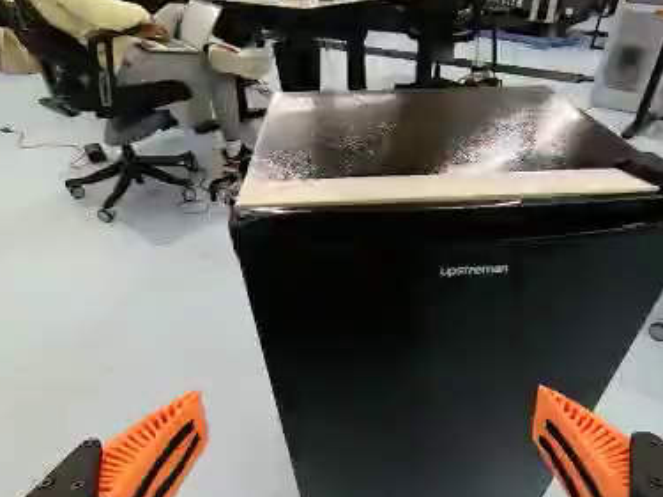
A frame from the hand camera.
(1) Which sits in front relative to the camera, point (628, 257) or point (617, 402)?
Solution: point (628, 257)
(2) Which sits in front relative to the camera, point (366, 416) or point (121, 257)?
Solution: point (366, 416)
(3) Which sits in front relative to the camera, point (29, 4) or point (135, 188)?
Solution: point (29, 4)
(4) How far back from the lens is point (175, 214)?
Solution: roughly 2.16 m
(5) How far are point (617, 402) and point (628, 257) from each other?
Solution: roughly 0.93 m
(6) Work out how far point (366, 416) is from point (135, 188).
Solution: roughly 2.24 m
